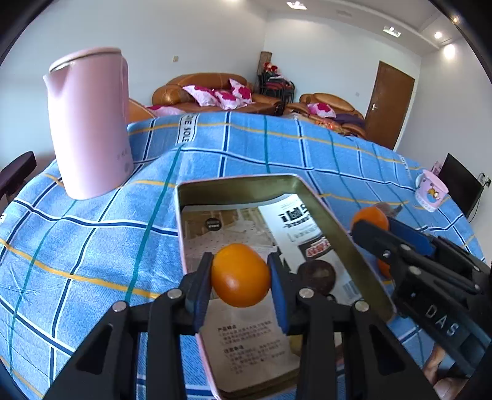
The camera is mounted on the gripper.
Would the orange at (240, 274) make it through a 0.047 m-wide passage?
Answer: yep
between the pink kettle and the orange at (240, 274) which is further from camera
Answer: pink kettle
